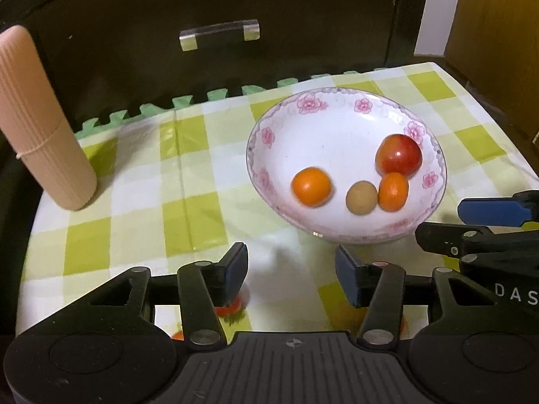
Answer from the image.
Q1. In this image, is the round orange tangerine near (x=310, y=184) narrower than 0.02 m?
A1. no

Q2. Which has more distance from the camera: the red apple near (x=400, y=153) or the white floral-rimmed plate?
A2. the white floral-rimmed plate

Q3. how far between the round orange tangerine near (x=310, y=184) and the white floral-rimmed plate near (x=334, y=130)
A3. ~0.097 m

